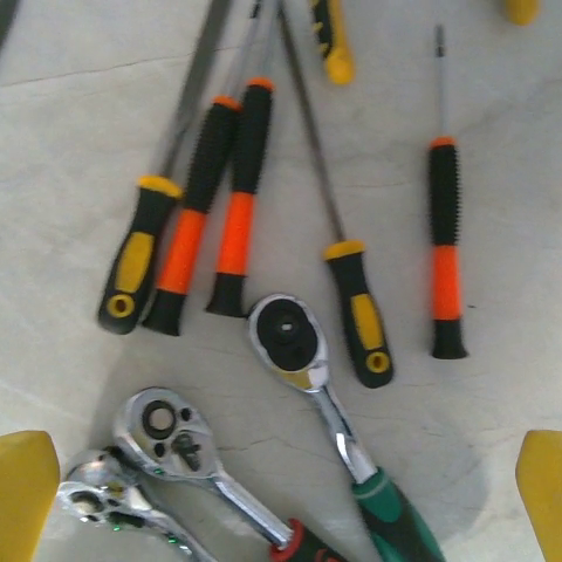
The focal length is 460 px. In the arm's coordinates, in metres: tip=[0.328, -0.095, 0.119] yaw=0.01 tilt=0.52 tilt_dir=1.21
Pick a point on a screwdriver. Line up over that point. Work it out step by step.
Screwdriver: at (443, 155)
Where the gripper would land: (235, 375)
Offset right in the picture ≈ 0.086 m
Offset up in the picture ≈ 0.092 m
Picture right, in the arm's axes = (cos(yaw), sin(yaw)) = (cos(0.01), sin(0.01)) = (1.000, 0.010)
Picture up, in the arm's axes = (-sin(yaw), cos(yaw)) = (-0.010, 1.000)
Move = offset right × picture right + offset up × picture up = 0.086 × (1.000, 0.010) + 0.092 × (-0.010, 1.000) = (0.085, 0.093) m
Goal = tip + move = (0.328, -0.095) + (0.085, 0.093) = (0.413, -0.002) m
Length of the move = √(0.085² + 0.093²) = 0.126 m
Already lined up (within 0.02 m)? 0.126 ≥ 0.02, so no
